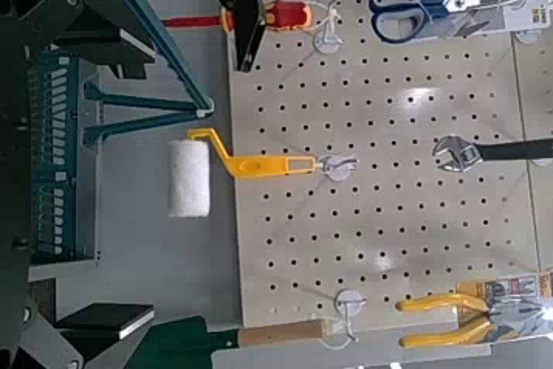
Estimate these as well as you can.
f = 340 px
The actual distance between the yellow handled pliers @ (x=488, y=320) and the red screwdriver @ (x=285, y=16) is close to 0.395 m.
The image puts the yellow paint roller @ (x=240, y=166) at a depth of 0.354 m.
